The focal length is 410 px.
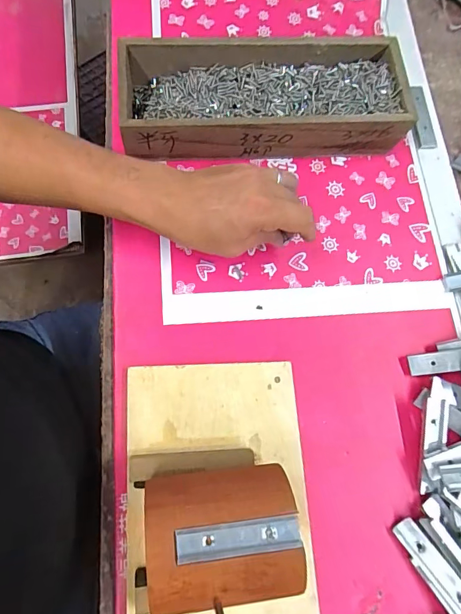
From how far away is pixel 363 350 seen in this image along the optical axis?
400 mm

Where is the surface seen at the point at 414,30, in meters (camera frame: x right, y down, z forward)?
(0.225, -0.342, 0.489)

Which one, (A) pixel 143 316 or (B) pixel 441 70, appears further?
(B) pixel 441 70

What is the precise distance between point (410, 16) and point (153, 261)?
440mm

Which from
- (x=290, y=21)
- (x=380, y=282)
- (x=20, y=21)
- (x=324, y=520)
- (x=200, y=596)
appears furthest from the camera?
(x=20, y=21)

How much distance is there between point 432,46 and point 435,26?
3.2 centimetres

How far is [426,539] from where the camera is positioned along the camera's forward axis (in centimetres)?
36.3

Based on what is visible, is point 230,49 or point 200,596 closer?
point 200,596

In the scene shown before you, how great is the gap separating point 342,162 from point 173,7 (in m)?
0.277

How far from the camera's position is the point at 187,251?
393 mm

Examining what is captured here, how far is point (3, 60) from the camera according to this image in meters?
0.797

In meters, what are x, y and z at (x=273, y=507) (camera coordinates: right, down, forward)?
(0.026, 0.128, 0.286)

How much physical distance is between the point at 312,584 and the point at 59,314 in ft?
1.233

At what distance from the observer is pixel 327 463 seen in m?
0.375

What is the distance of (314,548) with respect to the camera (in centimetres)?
36.2

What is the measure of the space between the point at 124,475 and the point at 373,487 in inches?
8.25

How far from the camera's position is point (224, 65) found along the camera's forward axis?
0.401 meters

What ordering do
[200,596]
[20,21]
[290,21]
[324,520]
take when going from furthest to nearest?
[20,21]
[290,21]
[324,520]
[200,596]

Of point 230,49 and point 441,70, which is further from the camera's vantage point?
point 441,70

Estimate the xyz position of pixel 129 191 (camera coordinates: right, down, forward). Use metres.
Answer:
(-0.078, -0.090, 0.304)

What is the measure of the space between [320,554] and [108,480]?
0.182 m

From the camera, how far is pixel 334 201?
43.0cm

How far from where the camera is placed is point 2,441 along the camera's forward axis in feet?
0.855
